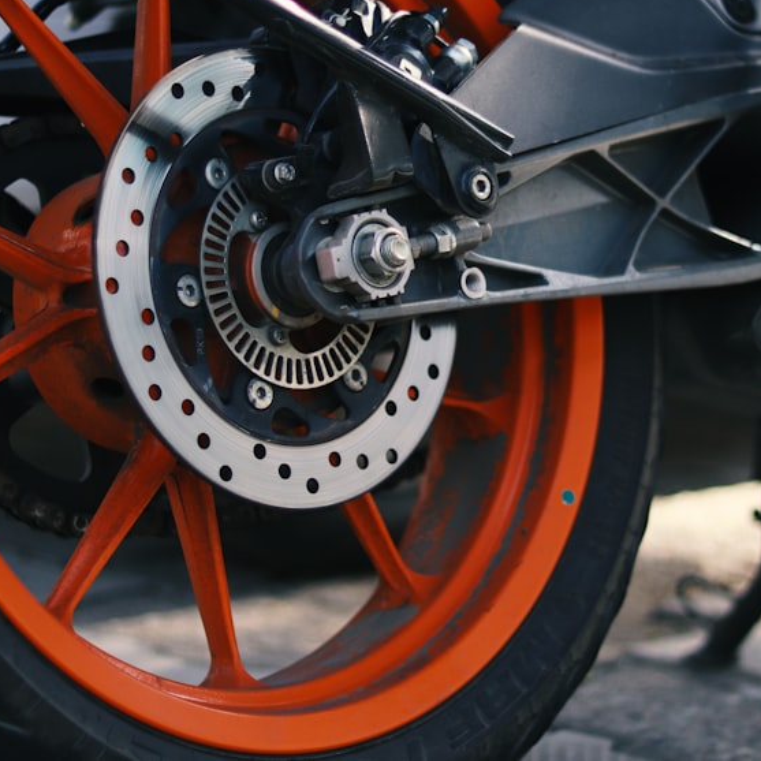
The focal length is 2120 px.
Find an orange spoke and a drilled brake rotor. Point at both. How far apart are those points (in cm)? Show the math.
Orange spoke: at (208, 575), depth ≈ 106.6 cm
Drilled brake rotor: at (230, 320), depth ≈ 101.1 cm
Offset in the image plane ≈ 13.0 cm
Depth offset = 106.6 − 101.1 = 5.5 cm
Distance = √(offset in the image plane² + depth offset²) = √(13.0² + 5.5²) = 14.1 cm
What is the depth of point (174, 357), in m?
0.98
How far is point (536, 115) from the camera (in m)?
1.08
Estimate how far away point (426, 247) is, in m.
1.03
